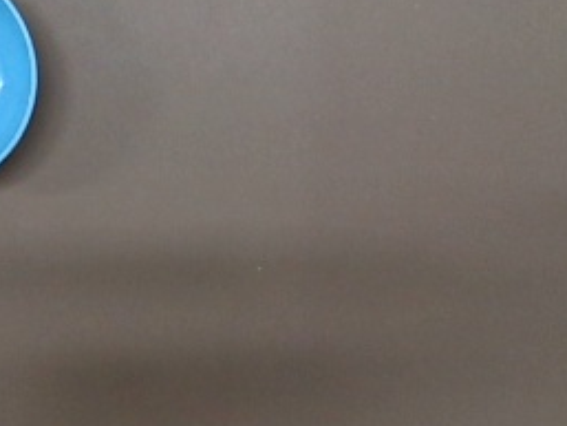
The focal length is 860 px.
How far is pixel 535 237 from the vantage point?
0.575 m

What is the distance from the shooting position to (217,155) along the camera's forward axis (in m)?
0.544

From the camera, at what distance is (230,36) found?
21.03 inches

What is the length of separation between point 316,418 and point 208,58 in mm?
247

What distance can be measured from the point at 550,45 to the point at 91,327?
0.343m

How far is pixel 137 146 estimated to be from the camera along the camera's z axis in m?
0.538

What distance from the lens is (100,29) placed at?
524mm

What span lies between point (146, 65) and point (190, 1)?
0.048m

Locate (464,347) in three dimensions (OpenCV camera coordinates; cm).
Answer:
(11.7, 8.9, 58.1)

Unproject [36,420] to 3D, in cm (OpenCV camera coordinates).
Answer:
(-16.6, 13.9, 55.7)

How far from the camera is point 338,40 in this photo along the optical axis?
54.2 cm

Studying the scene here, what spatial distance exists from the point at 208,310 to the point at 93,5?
0.682 feet

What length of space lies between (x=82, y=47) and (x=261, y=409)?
0.264m

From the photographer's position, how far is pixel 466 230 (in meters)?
0.569

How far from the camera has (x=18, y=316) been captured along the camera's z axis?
546mm

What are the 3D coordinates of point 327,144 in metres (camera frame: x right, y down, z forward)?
(0.027, -0.043, 0.551)

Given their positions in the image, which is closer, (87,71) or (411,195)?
(87,71)

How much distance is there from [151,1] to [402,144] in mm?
183

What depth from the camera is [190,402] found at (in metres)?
0.566

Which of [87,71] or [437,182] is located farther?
[437,182]

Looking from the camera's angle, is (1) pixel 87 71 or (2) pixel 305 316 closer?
(1) pixel 87 71
